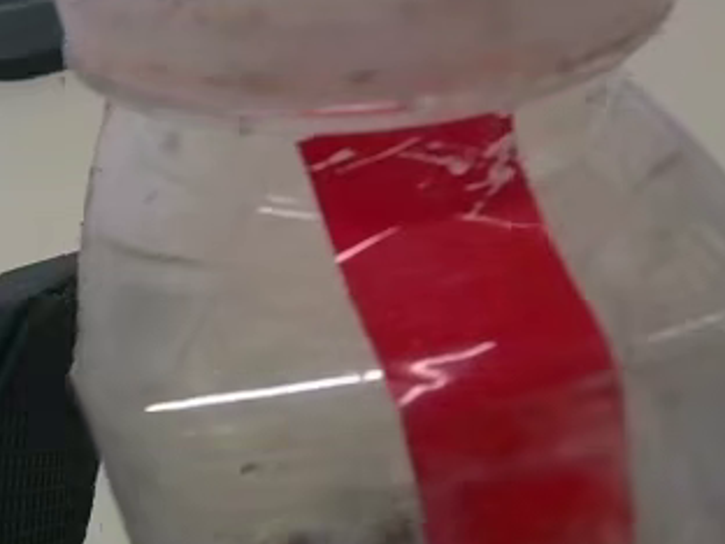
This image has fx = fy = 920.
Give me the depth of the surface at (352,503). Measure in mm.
69
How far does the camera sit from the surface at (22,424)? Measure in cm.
7.2
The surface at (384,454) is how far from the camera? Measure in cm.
6.7
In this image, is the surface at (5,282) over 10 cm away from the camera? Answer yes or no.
No.
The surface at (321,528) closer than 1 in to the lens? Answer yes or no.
No.
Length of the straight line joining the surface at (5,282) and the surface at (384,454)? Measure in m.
0.038
